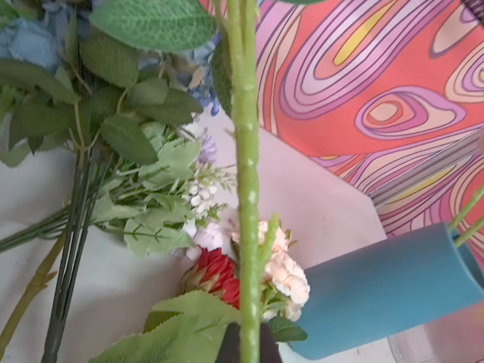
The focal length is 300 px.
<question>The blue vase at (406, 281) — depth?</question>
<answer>28.8 centimeters</answer>
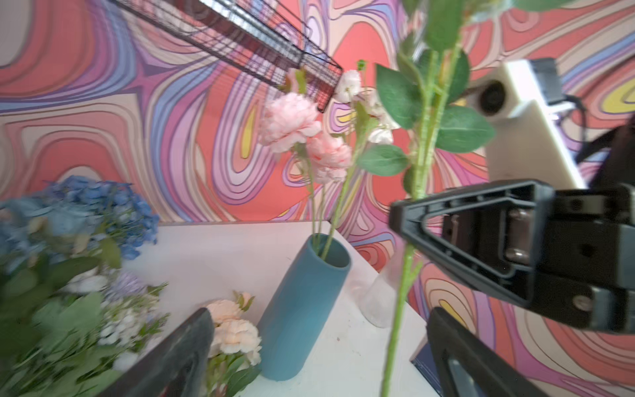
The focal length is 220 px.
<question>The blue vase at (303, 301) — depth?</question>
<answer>29.5 centimeters</answer>
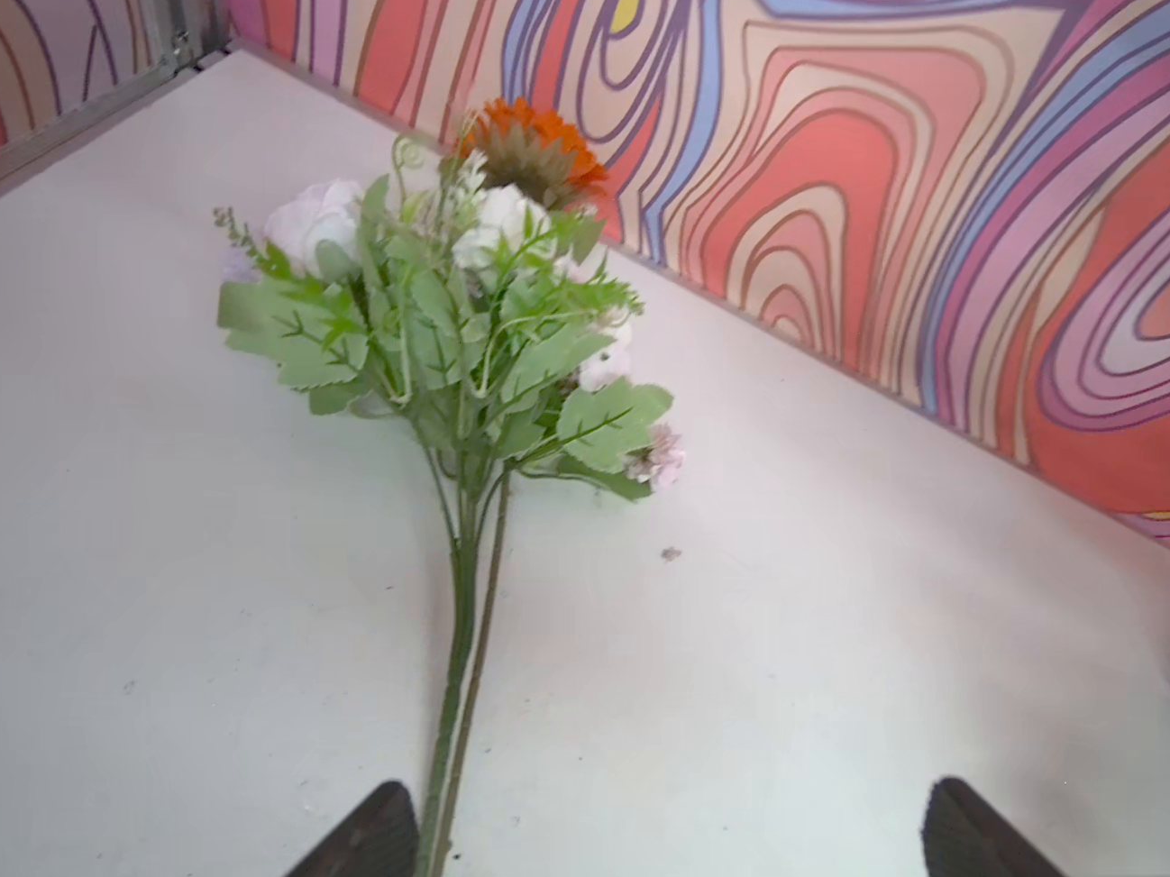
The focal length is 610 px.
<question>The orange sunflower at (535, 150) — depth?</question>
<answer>38.4 centimeters</answer>
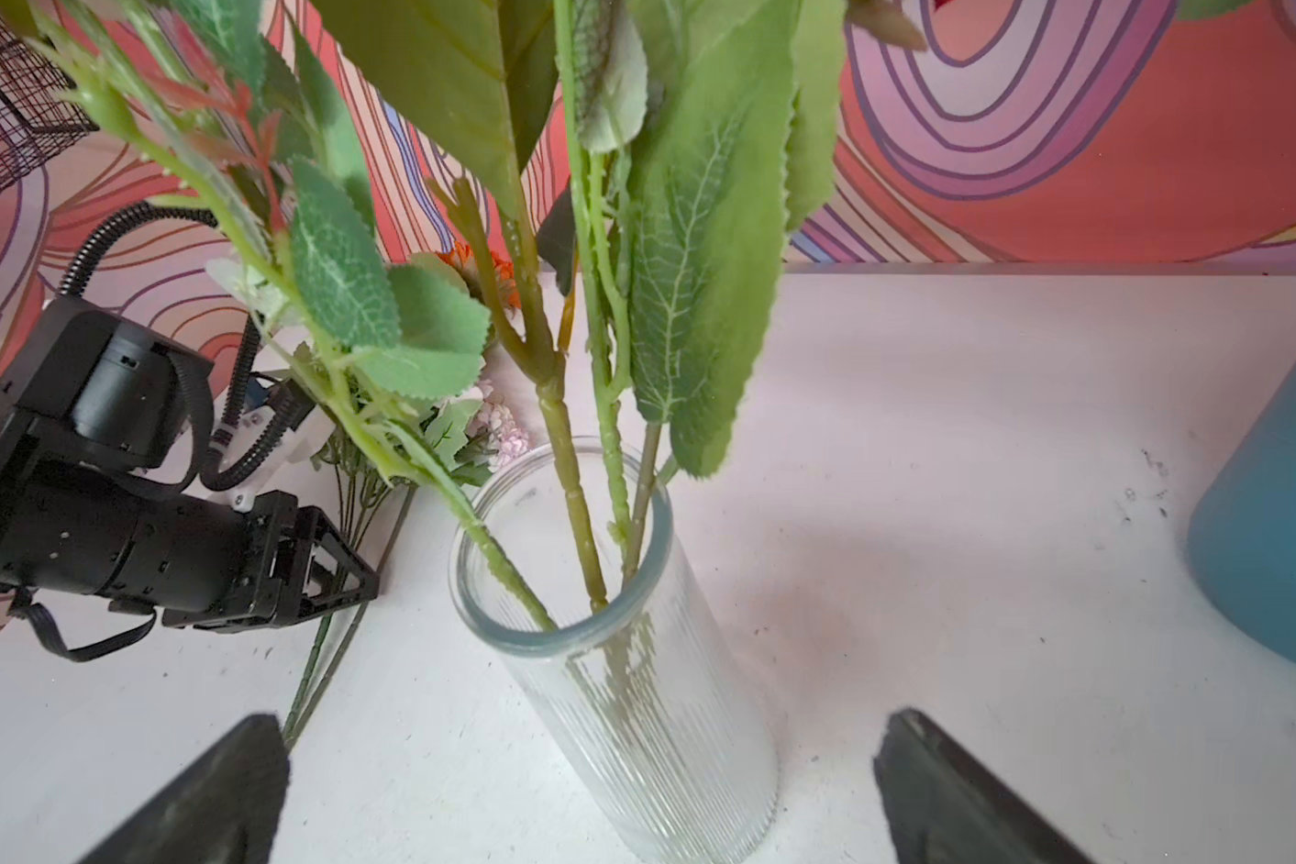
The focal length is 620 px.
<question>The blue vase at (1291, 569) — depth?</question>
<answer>24.1 centimeters</answer>
